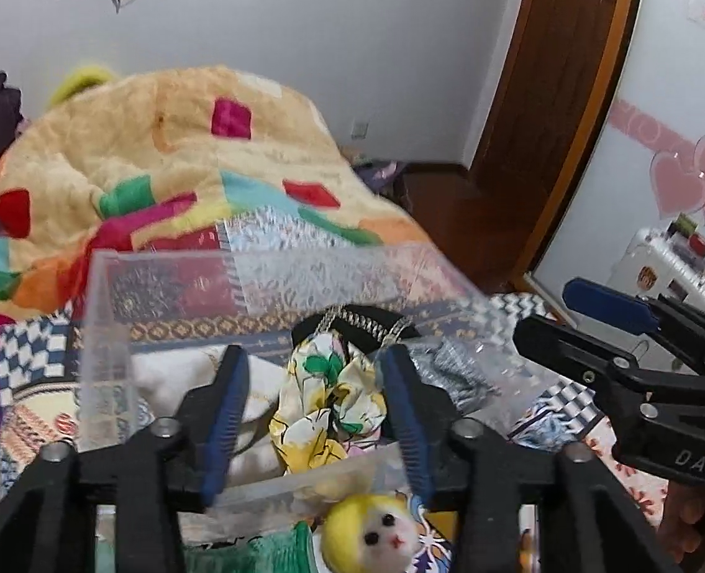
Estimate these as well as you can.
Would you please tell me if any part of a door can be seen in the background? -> Yes, a brown door.
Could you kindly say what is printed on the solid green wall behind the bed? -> The wall is actually pale, not green.
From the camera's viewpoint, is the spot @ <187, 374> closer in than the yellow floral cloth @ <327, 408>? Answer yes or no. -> Yes.
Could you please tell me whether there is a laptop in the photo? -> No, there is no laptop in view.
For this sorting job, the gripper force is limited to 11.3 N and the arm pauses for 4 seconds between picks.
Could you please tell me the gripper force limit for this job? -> 11.3 N
